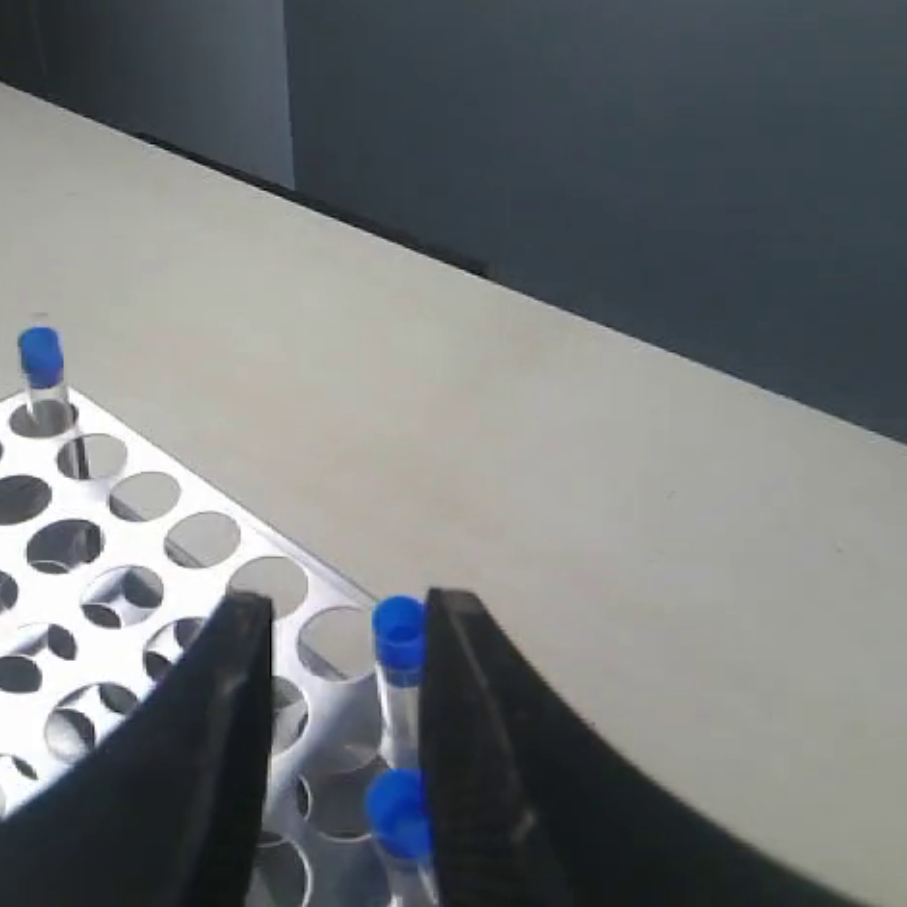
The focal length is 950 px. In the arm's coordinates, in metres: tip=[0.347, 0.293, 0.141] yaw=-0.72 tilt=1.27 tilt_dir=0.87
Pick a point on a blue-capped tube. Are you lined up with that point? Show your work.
Blue-capped tube: pixel (401, 613)
Spot straight below the gripper: below the image
Error right in the image ~ 0.009 m
Error up in the image ~ 0.045 m
Image right, in the arm's axes = (cos(yaw), sin(yaw)) = (cos(-0.72), sin(-0.72)) = (0.752, -0.659)
Image up, in the arm's axes = (-sin(yaw), cos(yaw)) = (0.659, 0.752)
Move = error right * image right + error up * image up = 0.009 * (0.752, -0.659) + 0.045 * (0.659, 0.752) = (0.036, 0.028) m
Goal = tip + move = (0.347, 0.293) + (0.036, 0.028) = (0.383, 0.321) m
Length of the move = sqrt(0.036**2 + 0.028**2) = 0.046 m
Lined up (within 0.02 m)? 0.046 >= 0.02, so no
